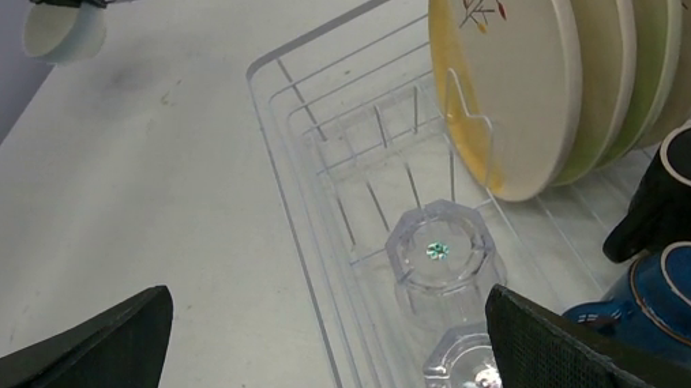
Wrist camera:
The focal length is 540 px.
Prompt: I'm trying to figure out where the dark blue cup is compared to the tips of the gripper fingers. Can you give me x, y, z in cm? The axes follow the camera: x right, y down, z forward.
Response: (18.7, 3.2, 13.1)

